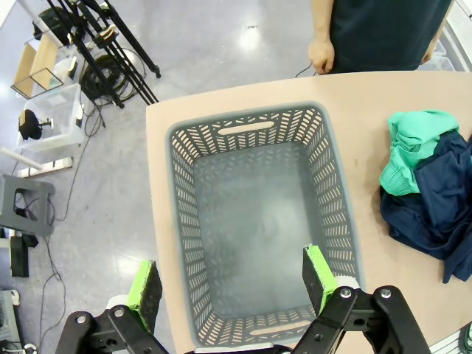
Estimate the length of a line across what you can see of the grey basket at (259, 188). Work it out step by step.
Actual size ≈ 21.9 cm
Edges: (180, 238), (349, 214)
Apparent size = √((349 − 180)² + (238 − 214)²) = 171 px
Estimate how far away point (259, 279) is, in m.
0.414
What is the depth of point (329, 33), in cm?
63.4
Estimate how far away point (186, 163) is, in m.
0.421
